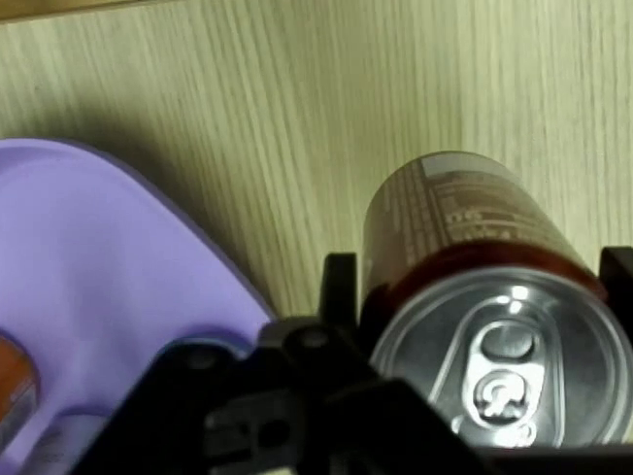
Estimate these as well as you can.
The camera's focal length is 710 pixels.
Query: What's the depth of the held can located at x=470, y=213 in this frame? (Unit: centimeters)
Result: 15.8 centimeters.
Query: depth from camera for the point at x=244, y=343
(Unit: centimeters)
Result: 32.5 centimeters.
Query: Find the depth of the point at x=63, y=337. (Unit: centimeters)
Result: 33.5 centimeters.
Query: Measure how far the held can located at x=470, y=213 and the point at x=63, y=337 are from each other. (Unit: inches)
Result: 9.4 inches.
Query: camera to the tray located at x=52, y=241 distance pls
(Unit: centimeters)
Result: 31.6 centimeters.
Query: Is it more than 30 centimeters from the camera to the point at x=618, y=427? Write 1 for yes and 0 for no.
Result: 0
